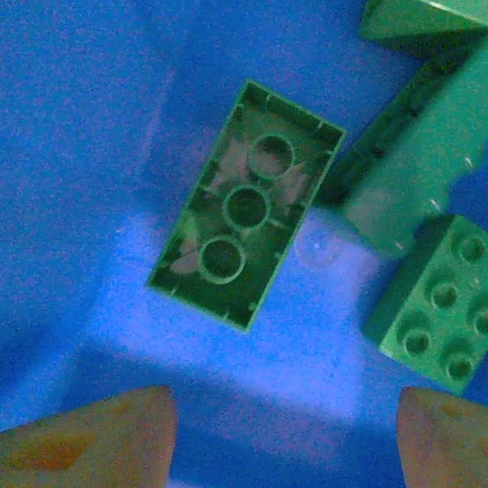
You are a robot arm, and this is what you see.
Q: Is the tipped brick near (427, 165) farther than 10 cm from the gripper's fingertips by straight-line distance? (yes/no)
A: No.
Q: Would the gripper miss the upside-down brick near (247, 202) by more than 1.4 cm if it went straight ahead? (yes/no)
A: Yes.
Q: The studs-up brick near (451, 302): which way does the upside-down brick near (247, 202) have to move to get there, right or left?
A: Right.
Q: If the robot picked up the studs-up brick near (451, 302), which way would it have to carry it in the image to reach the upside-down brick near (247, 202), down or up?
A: Up.
